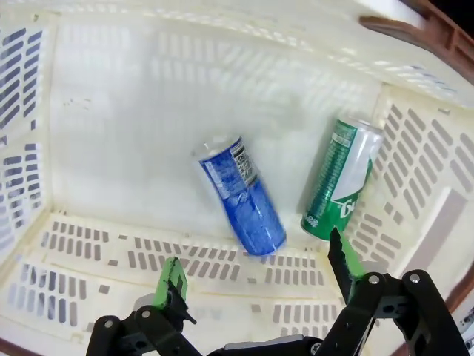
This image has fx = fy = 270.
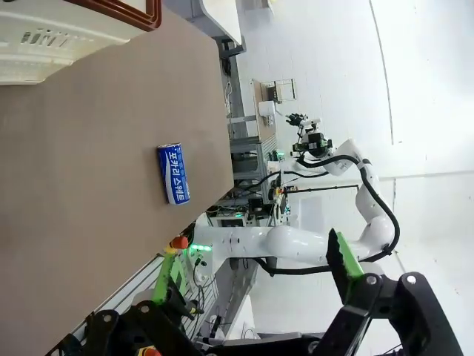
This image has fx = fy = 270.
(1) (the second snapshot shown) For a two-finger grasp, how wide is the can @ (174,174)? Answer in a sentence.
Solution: It's about 5.2 centimeters across.
